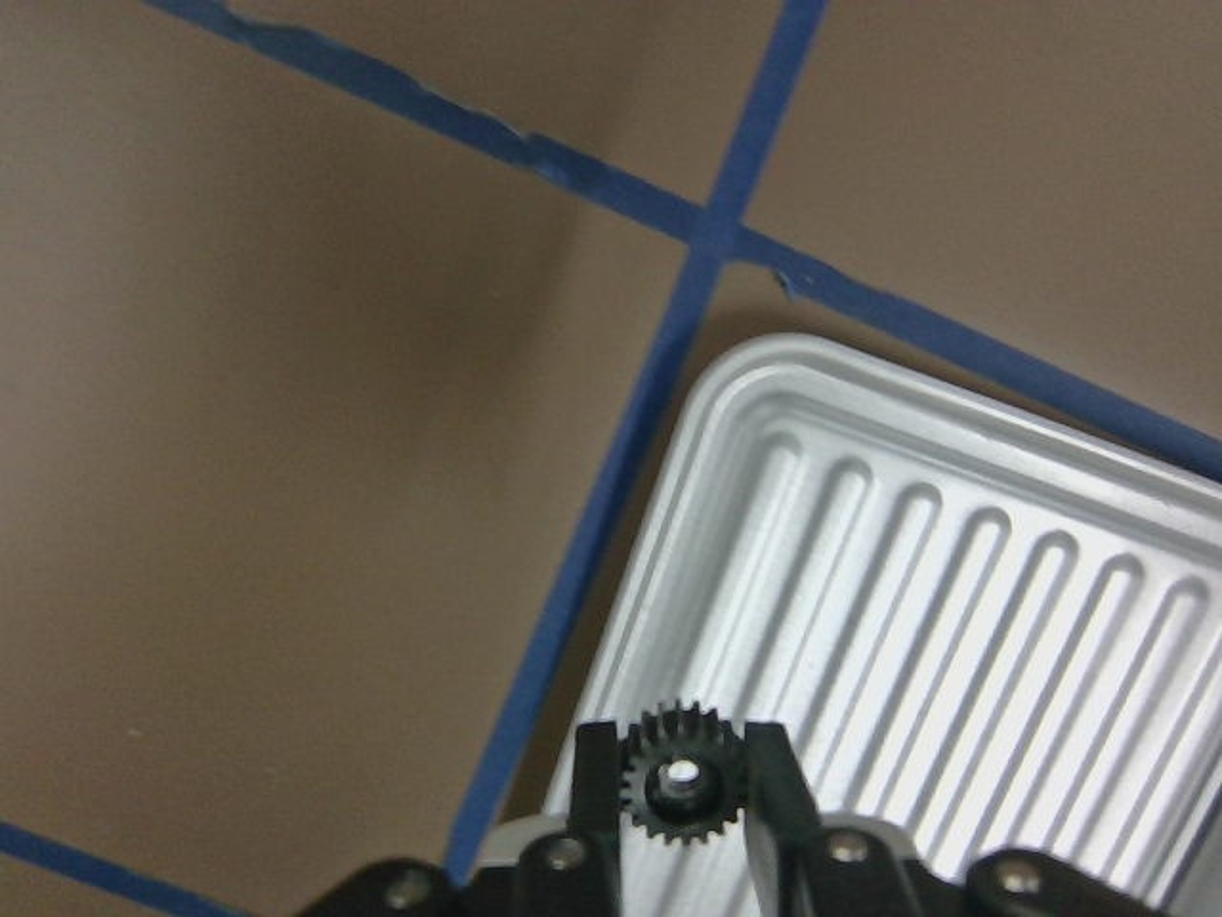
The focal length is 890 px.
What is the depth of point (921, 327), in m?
0.24
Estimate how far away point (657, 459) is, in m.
0.25
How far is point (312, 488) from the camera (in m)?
0.26
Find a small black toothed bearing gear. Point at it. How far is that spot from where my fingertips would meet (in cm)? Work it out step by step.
Where the fingertips would meet: at (680, 778), depth ≈ 16.0 cm
Small black toothed bearing gear: at (680, 755), depth ≈ 14.6 cm
Ahead = object depth - fingertip depth = 14.6 - 16.0 = -1.4 cm
Right of the fingertips ≈ -0.1 cm
Down from the fingertips ≈ -0.9 cm
Total distance = √(ahead² + right² + down²) = √((-1.4)² + (-0.1)² + (-0.9)²) = 1.7 cm
